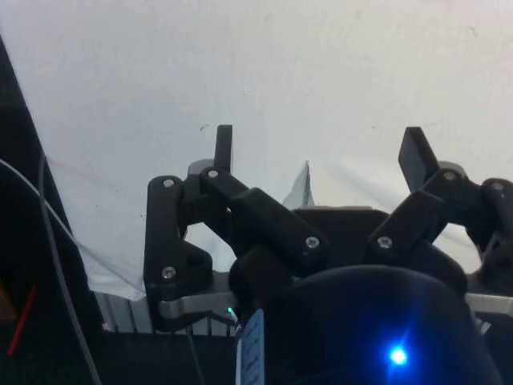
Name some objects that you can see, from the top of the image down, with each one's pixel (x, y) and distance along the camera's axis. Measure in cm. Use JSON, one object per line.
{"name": "white cloth", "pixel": [119, 95], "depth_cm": 62.6}
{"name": "red stick", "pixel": [22, 321], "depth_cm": 111.2}

